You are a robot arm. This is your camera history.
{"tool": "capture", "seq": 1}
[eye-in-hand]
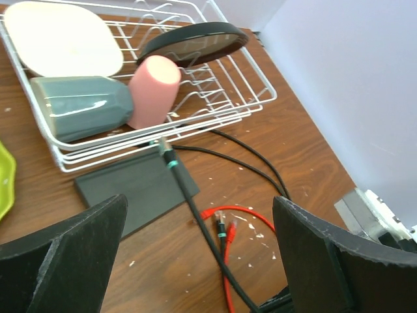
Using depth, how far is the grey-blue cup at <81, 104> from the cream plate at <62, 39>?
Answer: I get 17.6 cm.
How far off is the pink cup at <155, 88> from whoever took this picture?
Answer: Looks like 34.7 cm.
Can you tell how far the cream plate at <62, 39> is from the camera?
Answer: I'd say 40.0 cm.
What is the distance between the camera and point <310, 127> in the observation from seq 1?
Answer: Its depth is about 73.9 cm.
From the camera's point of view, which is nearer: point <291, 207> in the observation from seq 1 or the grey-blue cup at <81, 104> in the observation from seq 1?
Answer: Point <291, 207> in the observation from seq 1.
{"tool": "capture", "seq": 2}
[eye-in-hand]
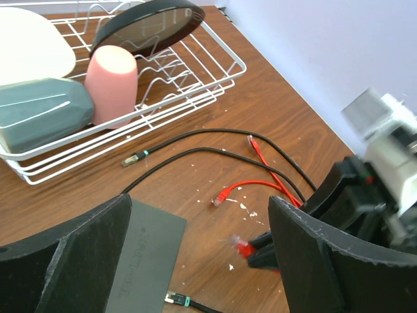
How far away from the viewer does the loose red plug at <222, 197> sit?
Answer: It's about 42.0 cm away.
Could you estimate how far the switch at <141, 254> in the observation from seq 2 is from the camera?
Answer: Depth: 32.0 cm.
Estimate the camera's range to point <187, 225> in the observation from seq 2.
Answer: Maybe 39.2 cm.
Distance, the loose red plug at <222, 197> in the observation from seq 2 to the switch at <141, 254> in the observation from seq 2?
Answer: Around 15.7 cm.
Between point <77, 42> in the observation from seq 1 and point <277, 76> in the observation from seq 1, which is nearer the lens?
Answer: point <77, 42> in the observation from seq 1
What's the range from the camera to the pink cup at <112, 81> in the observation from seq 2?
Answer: I'd say 32.7 cm.
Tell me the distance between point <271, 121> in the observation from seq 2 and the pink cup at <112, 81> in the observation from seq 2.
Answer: The distance is about 39.8 cm.
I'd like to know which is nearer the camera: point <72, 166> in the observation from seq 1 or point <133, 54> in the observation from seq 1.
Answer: Pretty sure it's point <72, 166> in the observation from seq 1.
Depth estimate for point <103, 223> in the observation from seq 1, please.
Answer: Looks like 11.4 cm.
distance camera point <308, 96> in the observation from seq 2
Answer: Looks like 78.4 cm.
